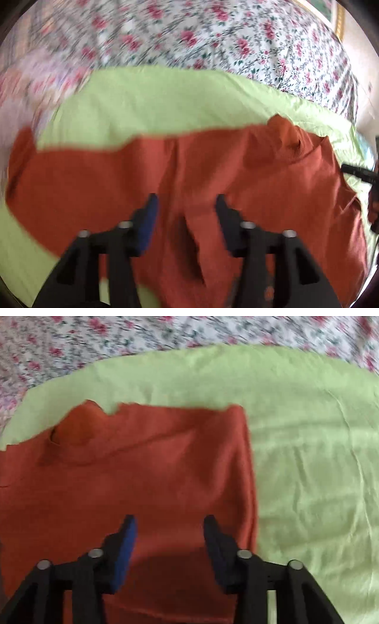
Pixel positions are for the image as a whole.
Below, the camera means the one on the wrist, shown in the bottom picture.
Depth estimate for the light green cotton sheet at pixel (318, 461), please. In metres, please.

0.155m

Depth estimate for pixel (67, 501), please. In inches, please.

7.4in

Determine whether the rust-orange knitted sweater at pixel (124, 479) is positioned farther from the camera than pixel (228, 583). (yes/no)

Yes

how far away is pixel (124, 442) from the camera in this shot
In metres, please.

0.223m

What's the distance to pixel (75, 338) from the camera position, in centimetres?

27.6cm

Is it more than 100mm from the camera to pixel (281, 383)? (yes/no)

Yes

